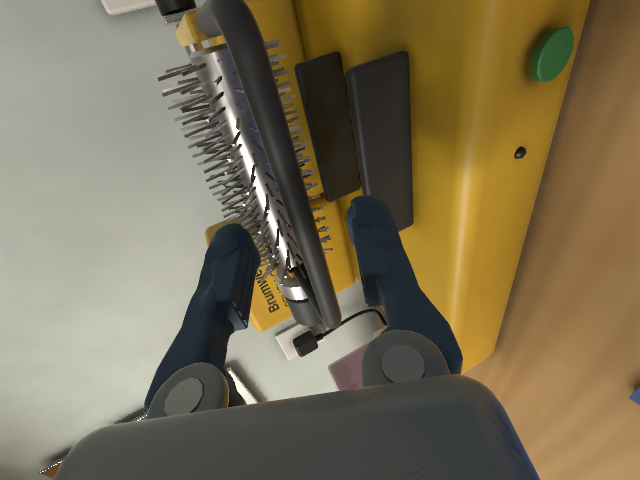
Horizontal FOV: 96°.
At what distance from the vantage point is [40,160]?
26.7cm

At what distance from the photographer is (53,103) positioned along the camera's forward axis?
252mm

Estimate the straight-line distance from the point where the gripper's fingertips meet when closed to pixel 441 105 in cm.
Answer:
8.4

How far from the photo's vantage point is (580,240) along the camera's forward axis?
0.523 ft

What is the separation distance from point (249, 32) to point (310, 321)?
7.59 inches

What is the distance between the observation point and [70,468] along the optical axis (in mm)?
46

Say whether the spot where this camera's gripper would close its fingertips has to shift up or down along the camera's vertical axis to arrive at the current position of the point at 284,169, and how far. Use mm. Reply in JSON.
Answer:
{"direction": "up", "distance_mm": 21}

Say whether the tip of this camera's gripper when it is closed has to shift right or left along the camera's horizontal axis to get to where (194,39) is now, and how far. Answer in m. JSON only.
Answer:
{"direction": "left", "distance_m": 0.044}

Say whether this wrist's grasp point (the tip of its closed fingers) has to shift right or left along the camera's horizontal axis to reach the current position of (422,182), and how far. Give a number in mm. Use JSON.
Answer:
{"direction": "right", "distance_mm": 66}

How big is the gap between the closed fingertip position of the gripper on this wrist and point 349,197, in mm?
162

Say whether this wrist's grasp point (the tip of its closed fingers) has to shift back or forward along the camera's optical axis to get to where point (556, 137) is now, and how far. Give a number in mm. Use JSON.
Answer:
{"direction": "forward", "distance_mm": 26}

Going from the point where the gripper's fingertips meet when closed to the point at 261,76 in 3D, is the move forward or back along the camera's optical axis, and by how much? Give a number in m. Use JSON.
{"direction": "back", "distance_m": 0.041}

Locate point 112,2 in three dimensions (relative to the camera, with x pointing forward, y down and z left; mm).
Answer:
(229, -187, 163)

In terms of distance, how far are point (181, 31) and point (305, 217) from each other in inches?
5.01

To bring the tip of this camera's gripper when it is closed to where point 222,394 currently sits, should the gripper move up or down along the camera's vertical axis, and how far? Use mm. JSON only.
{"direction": "down", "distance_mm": 38}

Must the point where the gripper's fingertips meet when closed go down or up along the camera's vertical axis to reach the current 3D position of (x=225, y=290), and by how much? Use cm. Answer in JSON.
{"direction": "down", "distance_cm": 1.9}

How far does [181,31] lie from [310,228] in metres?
0.13

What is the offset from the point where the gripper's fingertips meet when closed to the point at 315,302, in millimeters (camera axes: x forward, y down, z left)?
(52, 40, -5)

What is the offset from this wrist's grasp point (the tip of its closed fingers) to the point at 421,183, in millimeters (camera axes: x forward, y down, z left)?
(43, -29, -66)

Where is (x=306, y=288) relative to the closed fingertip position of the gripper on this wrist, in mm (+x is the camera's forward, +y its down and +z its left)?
(63, 34, 1)
